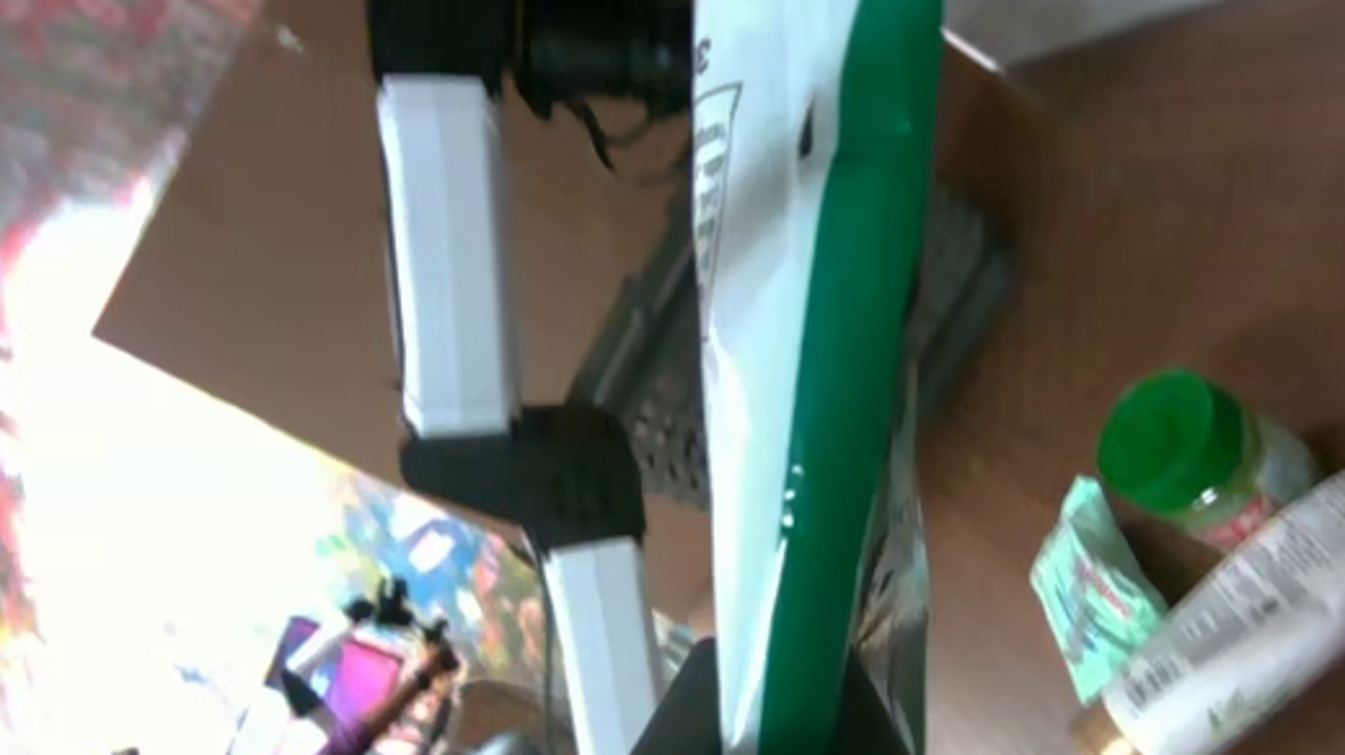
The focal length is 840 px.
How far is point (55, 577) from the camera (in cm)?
265.8
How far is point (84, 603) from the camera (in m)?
2.675
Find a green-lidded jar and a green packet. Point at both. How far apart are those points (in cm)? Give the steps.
Green-lidded jar: at (1204, 461), depth: about 36.4 cm
Green packet: at (1100, 601), depth: about 43.6 cm
Difference in the image plane: about 8.2 cm
Depth difference = 43.6 - 36.4 = 7.2 cm
Distance = sqrt(difference in the image plane^2 + depth difference^2) = sqrt(8.2^2 + 7.2^2) = 10.9 cm
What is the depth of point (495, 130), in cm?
42.1
